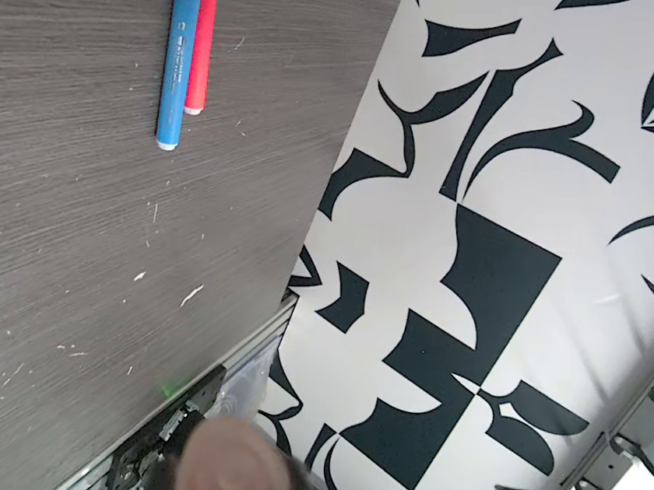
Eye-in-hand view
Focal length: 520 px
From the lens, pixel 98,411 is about 46.3cm away.
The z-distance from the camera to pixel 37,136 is 24.4cm.
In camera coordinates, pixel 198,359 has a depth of 63.1cm.
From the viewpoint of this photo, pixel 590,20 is 62.7cm away.
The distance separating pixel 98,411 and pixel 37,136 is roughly 30.1cm.
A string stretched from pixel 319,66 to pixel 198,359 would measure 35.1cm.
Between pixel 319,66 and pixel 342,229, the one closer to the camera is pixel 319,66.
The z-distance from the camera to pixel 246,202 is 52.4cm.
